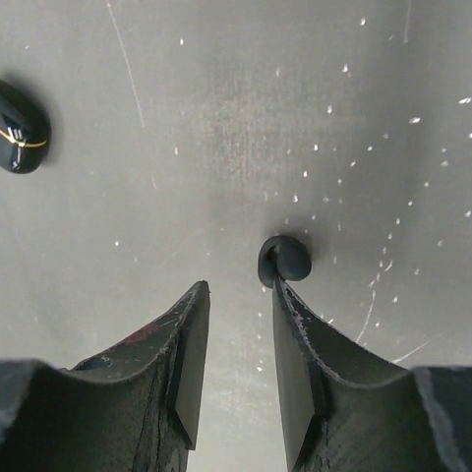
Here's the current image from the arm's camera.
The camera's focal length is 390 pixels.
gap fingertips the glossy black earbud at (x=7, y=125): 163 mm
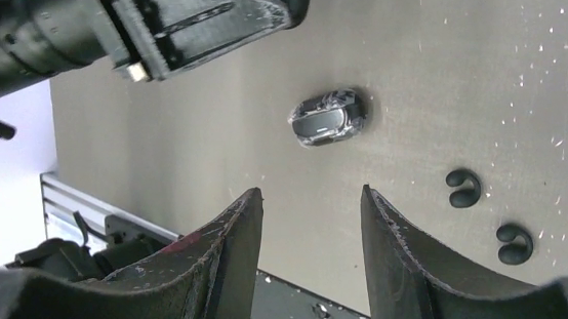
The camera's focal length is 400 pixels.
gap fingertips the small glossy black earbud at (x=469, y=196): 168 mm
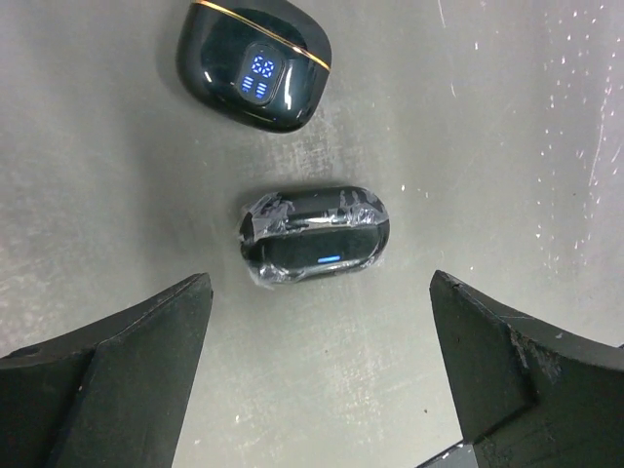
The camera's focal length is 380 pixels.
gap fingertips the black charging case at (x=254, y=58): 84 mm
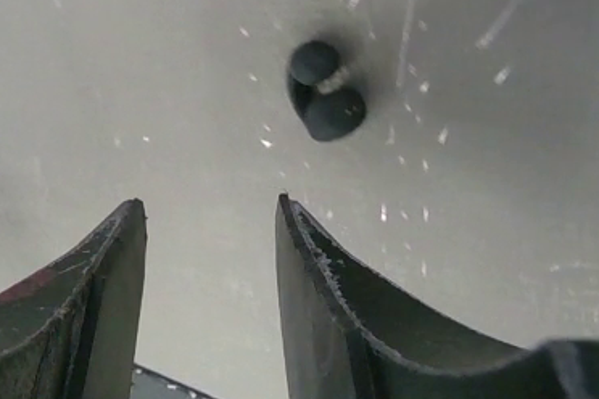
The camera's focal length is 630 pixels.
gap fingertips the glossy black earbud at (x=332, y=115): 43 mm
